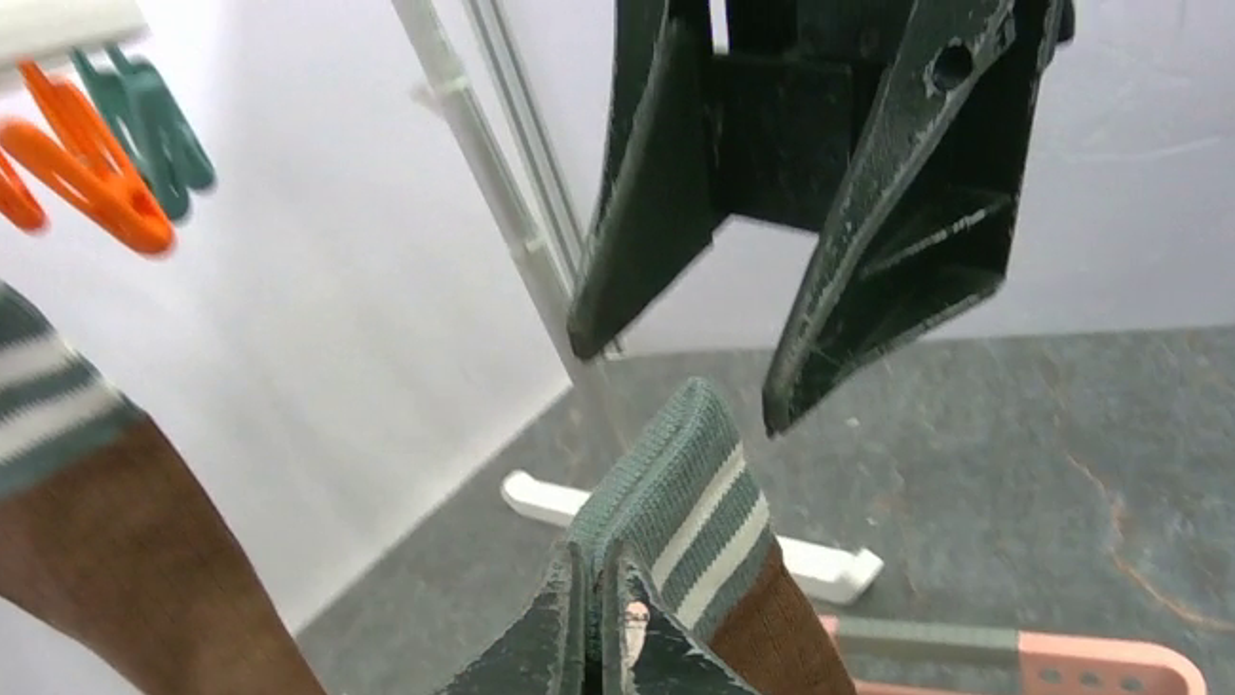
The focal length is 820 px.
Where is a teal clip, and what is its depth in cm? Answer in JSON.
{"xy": [130, 93], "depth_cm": 29.9}
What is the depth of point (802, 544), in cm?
55.7
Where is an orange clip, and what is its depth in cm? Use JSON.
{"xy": [84, 169], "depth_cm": 25.7}
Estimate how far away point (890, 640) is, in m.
0.376
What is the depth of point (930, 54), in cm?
16.6
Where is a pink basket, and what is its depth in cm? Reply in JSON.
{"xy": [1074, 669], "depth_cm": 34.0}
